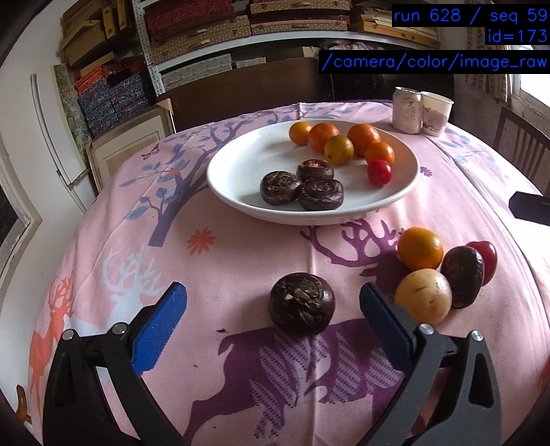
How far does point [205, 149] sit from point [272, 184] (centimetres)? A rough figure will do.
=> About 25 centimeters
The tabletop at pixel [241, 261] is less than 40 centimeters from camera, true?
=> Yes
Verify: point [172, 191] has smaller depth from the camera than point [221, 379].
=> No
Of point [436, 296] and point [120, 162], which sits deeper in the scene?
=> Point [120, 162]
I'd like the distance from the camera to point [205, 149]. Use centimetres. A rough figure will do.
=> About 38 centimeters
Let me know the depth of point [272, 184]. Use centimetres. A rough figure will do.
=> About 20 centimeters
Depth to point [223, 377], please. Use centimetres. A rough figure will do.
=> About 11 centimeters
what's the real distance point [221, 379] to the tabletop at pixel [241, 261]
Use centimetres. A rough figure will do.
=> About 10 centimeters
